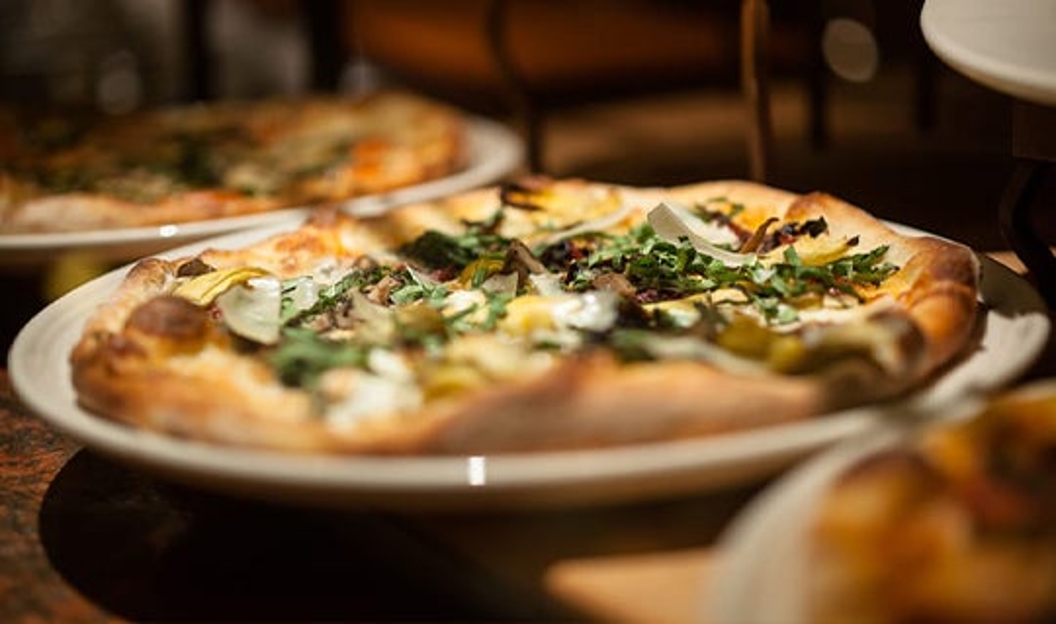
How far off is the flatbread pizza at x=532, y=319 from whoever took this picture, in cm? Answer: Around 66.6 cm.
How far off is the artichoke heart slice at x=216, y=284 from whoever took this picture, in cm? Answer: Around 72.2 cm.
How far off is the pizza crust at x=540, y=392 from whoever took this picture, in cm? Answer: Around 57.5 cm.
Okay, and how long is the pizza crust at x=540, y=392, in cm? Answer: Around 25.4 cm.
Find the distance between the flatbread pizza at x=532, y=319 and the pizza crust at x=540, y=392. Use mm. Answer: Around 93 mm.
